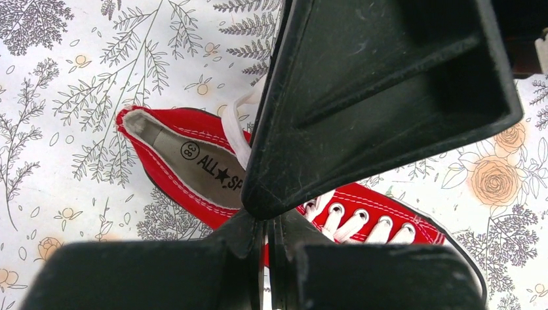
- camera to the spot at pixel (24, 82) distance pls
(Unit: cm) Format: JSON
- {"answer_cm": 21.5}
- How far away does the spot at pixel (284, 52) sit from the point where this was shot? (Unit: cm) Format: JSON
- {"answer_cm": 7.2}
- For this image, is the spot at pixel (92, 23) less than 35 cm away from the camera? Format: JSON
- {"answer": true}
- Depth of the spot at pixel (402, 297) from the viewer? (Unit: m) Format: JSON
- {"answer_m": 0.029}
